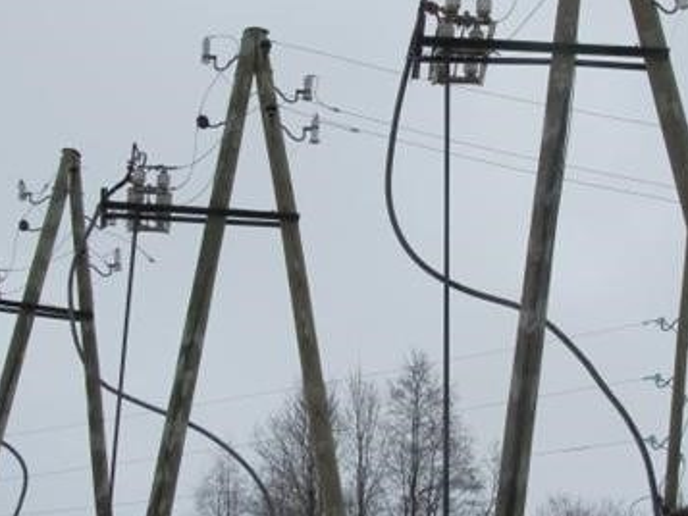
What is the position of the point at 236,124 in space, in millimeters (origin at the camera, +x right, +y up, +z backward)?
(-918, 1145, -10507)

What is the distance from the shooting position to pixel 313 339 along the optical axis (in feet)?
33.0

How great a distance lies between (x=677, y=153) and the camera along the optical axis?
6793 millimetres

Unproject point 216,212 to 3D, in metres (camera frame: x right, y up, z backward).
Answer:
(-1.06, 0.38, -10.32)

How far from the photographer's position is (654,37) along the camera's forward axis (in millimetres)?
7121

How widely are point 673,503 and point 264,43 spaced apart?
558 centimetres

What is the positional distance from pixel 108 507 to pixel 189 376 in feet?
9.34

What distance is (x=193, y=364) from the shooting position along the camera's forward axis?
10.1 m

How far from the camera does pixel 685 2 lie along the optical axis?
7601 millimetres

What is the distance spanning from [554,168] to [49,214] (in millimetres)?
7703

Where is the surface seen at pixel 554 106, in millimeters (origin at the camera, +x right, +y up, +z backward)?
(1193, 859, -6887)

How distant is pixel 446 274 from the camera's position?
7.06 m

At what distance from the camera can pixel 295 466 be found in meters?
39.7

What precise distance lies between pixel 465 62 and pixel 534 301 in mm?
1621

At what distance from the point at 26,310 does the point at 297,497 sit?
88.0 ft

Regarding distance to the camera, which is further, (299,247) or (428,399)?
(428,399)

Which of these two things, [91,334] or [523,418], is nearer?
[523,418]

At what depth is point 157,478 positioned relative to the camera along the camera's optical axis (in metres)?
9.84

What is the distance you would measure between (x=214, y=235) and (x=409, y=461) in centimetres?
3121

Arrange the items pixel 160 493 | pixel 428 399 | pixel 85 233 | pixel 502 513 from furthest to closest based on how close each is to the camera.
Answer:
pixel 428 399
pixel 85 233
pixel 160 493
pixel 502 513

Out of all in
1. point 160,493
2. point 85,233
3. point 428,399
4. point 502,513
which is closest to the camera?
point 502,513

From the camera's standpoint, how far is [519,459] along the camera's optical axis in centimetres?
633

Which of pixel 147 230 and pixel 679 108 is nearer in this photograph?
pixel 679 108
